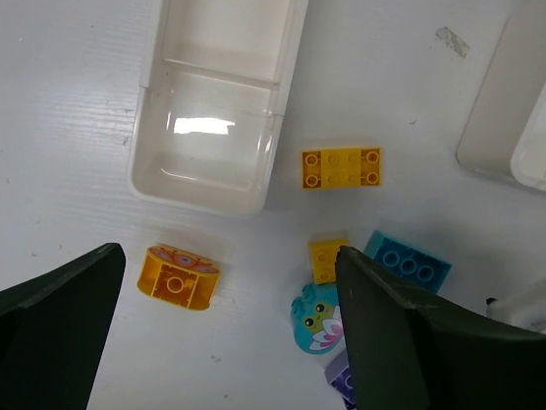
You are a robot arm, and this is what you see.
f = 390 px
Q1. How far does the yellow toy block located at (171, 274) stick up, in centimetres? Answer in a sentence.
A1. As it sits, the yellow toy block located at (171, 274) is 4.1cm tall.

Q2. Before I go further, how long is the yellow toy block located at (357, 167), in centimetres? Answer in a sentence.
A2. The true length of the yellow toy block located at (357, 167), not its pixel size, is 6.1cm.

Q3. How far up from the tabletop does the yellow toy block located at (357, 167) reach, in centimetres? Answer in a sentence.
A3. As it sits, the yellow toy block located at (357, 167) is 2.1cm tall.

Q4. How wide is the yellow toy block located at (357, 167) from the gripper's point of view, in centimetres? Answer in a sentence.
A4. The yellow toy block located at (357, 167) is approximately 3.0cm in width.

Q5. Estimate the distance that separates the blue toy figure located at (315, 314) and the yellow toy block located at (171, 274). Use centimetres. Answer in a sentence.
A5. distance from the blue toy figure located at (315, 314) to the yellow toy block located at (171, 274) is roughly 12.1cm

